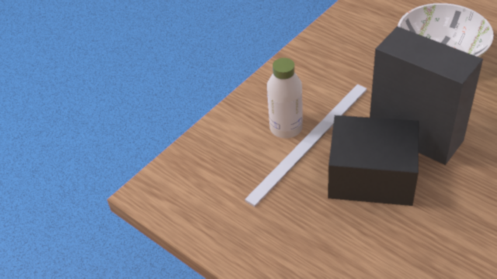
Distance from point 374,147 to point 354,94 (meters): 0.18 m
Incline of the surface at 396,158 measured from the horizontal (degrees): 0 deg
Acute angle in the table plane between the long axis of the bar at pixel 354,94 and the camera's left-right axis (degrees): 51 deg
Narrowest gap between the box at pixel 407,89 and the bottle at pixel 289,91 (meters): 0.10 m
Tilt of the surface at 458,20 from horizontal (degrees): 53 deg
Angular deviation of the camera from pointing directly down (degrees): 43 deg
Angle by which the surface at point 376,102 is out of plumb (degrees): 0 deg
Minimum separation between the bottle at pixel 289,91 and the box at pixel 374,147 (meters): 0.06 m
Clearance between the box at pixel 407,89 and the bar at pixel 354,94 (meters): 0.05 m
